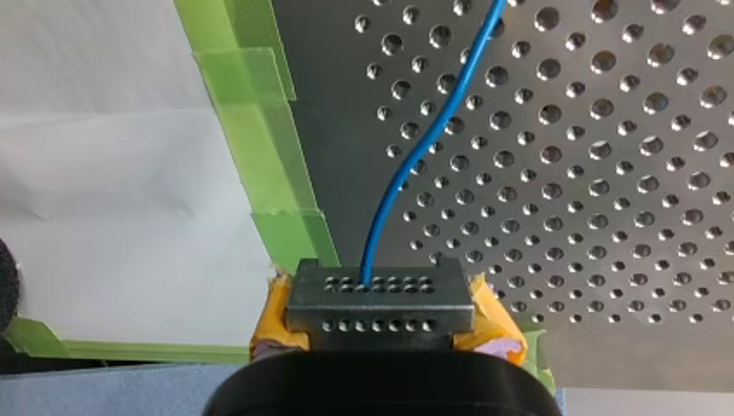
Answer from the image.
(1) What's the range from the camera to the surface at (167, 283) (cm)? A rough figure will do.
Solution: 36
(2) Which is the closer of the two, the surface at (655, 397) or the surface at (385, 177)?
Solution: surface at (385, 177)
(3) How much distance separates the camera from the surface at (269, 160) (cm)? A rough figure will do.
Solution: 27
